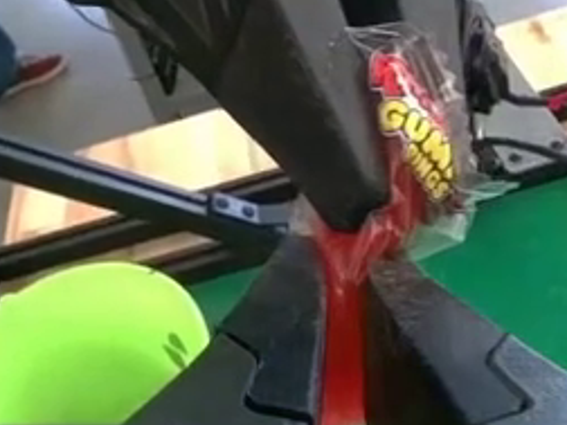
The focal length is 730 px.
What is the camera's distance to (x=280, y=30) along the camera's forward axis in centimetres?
9.9

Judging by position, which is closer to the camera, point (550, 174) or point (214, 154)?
point (550, 174)

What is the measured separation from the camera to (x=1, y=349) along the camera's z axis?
398 millimetres

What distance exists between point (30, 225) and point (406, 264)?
0.56 meters

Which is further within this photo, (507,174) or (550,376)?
(507,174)

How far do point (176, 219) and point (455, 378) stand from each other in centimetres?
42.4

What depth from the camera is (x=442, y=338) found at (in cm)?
7.5

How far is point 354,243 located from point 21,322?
0.34 meters

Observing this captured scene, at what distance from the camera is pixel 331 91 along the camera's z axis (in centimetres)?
9.6

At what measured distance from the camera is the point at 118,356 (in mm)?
436

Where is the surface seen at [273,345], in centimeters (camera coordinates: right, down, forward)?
(-0.1, 1.3, 7.4)

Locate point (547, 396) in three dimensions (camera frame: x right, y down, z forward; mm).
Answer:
(22, 16, 63)

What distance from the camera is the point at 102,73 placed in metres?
2.18

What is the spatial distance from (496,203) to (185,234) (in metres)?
0.22

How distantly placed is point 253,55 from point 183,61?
24mm

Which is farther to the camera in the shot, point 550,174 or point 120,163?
point 120,163

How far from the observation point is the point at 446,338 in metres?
0.07

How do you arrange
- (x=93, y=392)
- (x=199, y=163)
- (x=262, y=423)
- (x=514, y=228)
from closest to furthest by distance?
(x=262, y=423)
(x=93, y=392)
(x=514, y=228)
(x=199, y=163)

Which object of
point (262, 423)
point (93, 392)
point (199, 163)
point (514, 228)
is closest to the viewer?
point (262, 423)

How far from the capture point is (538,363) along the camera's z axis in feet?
0.23

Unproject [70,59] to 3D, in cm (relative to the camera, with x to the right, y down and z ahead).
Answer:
(-66.8, -48.2, 227.7)

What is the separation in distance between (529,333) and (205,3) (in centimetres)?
37.6

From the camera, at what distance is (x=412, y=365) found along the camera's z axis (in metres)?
0.07
